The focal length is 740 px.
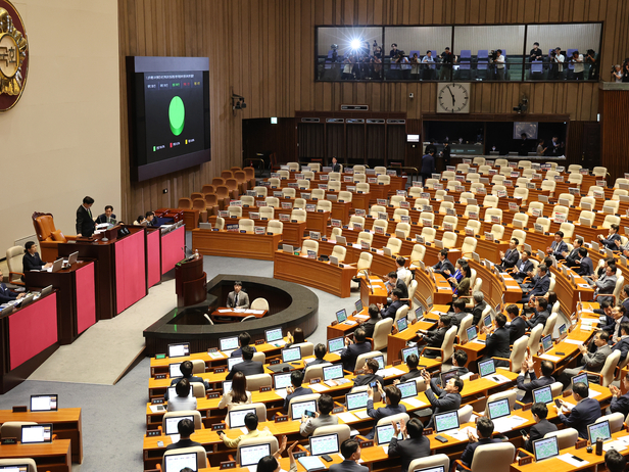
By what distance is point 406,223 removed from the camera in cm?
1709

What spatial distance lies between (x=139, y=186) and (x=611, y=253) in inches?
461

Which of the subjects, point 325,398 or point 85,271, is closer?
point 325,398

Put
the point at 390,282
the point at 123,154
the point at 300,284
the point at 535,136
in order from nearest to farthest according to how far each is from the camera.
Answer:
the point at 390,282, the point at 300,284, the point at 123,154, the point at 535,136

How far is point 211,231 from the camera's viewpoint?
1830 centimetres

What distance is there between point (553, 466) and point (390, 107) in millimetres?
21921

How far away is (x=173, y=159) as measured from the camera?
21005 millimetres

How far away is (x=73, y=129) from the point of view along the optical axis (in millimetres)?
16347

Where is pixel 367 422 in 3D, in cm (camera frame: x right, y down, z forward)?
(58, 205, 817)

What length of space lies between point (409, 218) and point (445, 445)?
11388 millimetres

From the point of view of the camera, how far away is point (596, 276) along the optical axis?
13.6 m

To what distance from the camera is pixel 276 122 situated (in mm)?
28473

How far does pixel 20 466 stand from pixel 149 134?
14.0 m

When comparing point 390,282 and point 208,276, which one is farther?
point 208,276

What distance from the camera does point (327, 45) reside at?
2818cm

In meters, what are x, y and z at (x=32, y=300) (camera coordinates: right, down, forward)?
(-4.13, 0.95, 10.73)

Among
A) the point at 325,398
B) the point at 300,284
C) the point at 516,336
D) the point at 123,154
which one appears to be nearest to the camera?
the point at 325,398

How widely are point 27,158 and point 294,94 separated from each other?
49.2 ft

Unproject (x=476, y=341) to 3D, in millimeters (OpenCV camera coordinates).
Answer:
(2368, 1547, 10887)

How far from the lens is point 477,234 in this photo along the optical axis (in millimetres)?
16888

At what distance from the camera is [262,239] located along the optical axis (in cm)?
1782

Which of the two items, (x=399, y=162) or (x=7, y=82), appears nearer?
(x=7, y=82)

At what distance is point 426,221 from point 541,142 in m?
11.3
